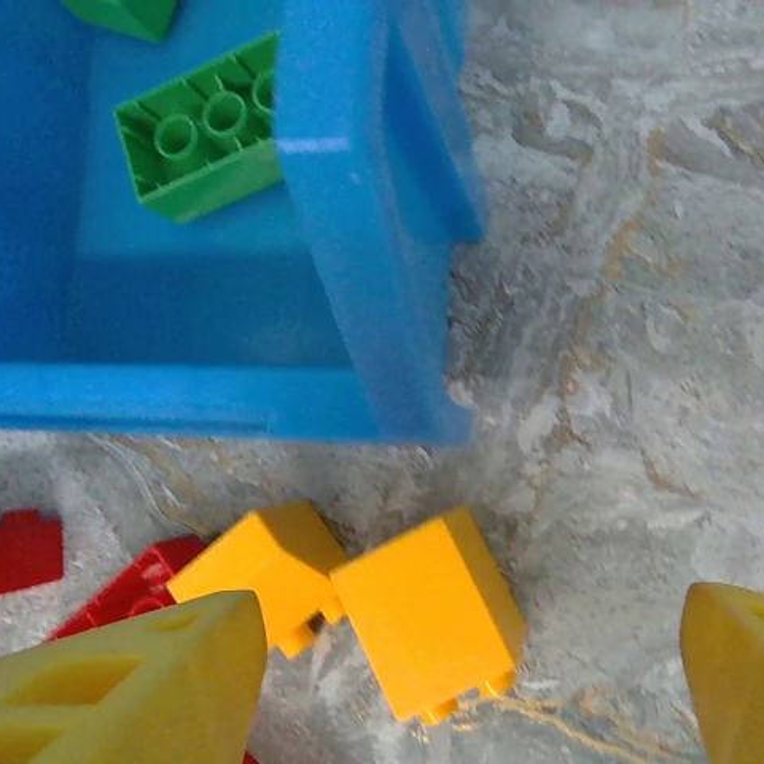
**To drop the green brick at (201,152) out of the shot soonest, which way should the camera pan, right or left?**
Right.

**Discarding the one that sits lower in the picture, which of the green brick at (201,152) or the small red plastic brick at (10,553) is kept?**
The green brick.

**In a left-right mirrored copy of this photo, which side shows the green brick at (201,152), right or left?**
Right.

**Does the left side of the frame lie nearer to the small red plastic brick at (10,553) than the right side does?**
Yes.

